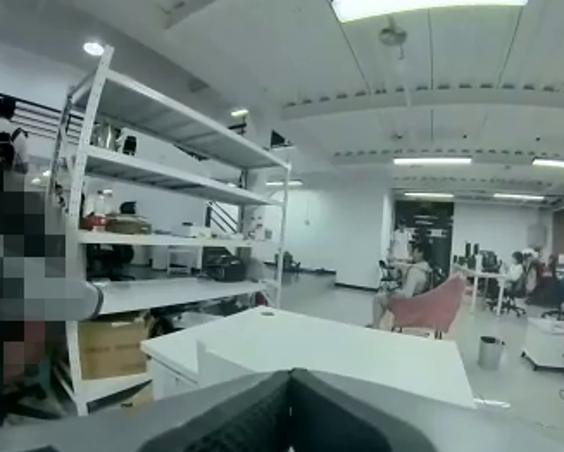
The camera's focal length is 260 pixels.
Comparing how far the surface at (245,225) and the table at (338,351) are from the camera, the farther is the surface at (245,225).
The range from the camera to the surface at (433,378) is 0.52 meters.
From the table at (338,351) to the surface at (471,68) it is 2.97 meters.
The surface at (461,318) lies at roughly 3.63 meters from the camera.
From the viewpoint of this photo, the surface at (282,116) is 3.58 meters away.
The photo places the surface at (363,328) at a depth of 0.91 meters.
